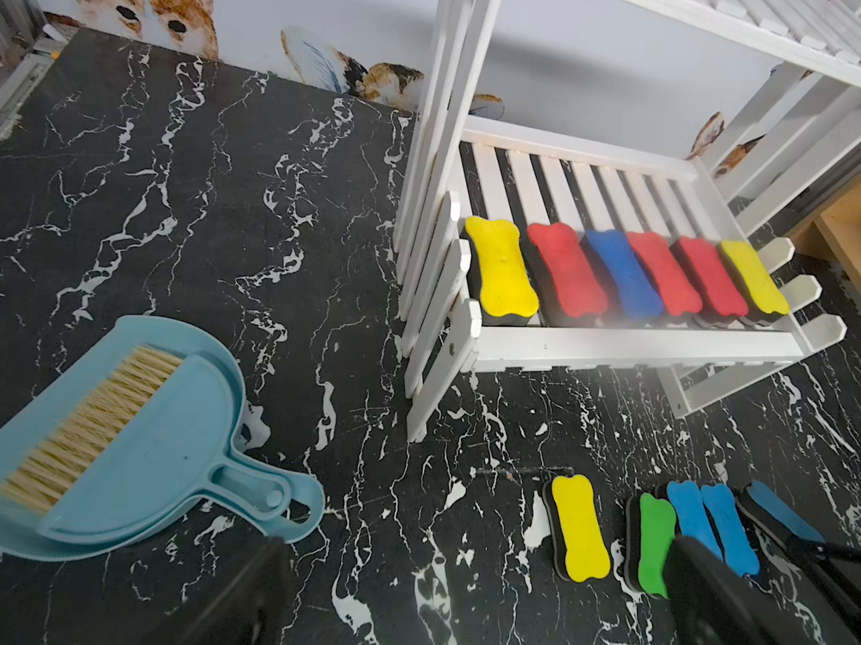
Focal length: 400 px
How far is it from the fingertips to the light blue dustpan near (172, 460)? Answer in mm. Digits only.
253

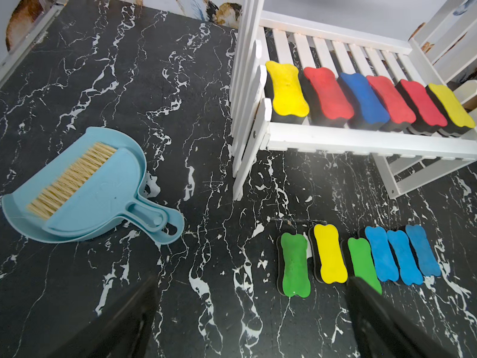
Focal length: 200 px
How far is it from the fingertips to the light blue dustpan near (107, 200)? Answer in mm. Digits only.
229

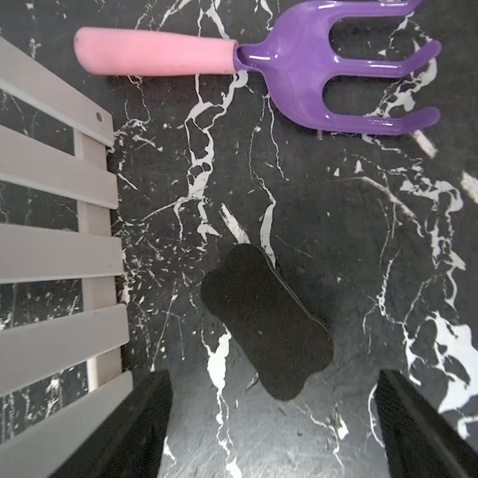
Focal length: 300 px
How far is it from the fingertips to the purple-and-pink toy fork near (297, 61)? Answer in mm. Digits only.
153

